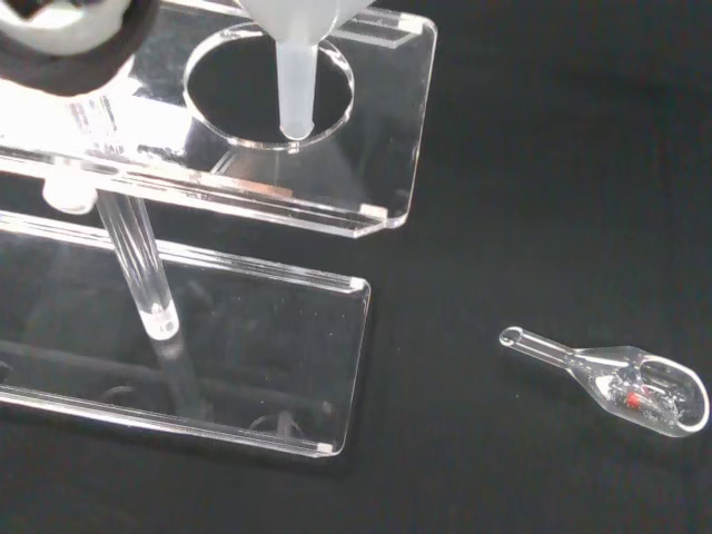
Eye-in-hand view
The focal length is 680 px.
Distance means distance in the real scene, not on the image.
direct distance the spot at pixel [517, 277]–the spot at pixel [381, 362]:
10 cm.
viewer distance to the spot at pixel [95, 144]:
17 cm.
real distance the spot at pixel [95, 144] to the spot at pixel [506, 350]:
25 cm.
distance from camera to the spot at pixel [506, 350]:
36 cm.
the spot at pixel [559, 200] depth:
41 cm.
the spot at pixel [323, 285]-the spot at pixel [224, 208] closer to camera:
The spot at pixel [224, 208].
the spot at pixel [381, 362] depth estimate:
35 cm.
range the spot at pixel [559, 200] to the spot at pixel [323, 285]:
16 cm.
